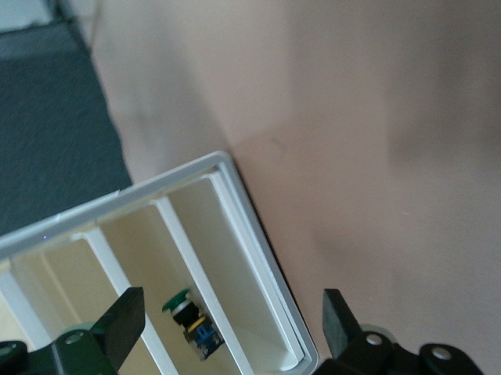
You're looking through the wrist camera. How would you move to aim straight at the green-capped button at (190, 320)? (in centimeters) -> 6.4 centimetres to the left and 10.9 centimetres down should do it.
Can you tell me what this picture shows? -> A pale divided tray holding a small green-topped part sits on a plain pinkish-beige surface beside a dark textured patch, with black gripper fingers at the bottom edge.
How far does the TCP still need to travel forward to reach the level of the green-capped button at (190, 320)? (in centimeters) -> Close to 18.5 centimetres.
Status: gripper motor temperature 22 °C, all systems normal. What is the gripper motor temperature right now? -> 22 °C
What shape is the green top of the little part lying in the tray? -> Round, like a disc
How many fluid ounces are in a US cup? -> 8 fluid ounces
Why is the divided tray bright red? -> The divided tray isn't red; it's white or pale cream with a greyish rim.
